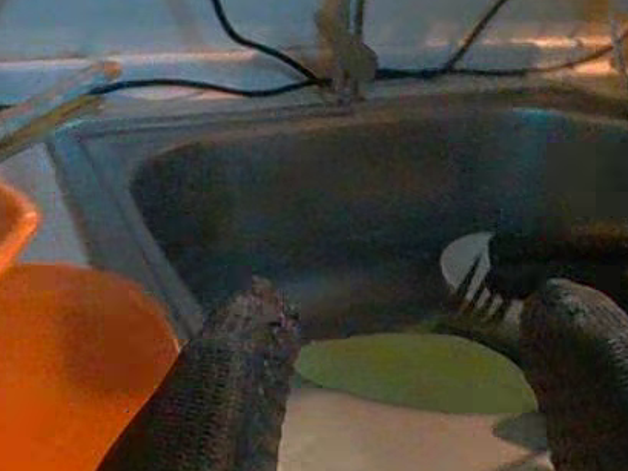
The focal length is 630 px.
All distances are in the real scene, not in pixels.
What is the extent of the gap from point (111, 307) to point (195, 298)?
0.049 m

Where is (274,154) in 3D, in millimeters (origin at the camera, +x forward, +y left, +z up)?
(522, 32, 66)

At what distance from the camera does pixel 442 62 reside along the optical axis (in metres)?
0.679

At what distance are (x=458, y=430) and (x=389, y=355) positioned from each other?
0.285 m

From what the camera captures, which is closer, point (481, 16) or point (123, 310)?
point (123, 310)

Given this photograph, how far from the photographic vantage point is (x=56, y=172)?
1.338 ft

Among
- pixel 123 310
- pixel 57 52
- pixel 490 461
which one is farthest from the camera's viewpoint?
pixel 57 52

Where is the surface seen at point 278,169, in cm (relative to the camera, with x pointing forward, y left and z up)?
(52.8, 2.9, 5.4)

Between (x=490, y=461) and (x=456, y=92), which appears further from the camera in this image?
(x=456, y=92)

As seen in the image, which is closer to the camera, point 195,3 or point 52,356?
point 52,356

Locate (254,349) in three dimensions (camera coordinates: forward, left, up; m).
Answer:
(0.082, 0.008, -0.015)

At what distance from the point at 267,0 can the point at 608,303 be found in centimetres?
52.6

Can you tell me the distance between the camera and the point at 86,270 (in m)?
0.256

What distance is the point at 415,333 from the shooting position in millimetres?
520

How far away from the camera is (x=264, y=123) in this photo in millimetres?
523

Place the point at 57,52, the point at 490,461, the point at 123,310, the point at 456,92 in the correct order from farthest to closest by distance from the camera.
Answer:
the point at 456,92 → the point at 57,52 → the point at 123,310 → the point at 490,461

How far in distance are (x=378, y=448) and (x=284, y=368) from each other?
11.6 centimetres

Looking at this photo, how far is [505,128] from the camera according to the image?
611 millimetres

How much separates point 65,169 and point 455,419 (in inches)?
12.05

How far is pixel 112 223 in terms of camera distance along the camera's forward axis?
1.130 feet

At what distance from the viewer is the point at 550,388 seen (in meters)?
0.089

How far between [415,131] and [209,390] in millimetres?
531

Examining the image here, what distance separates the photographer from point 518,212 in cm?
63.2
